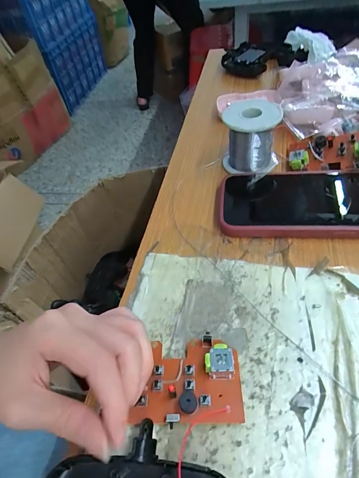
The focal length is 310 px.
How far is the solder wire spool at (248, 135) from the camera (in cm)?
35.2
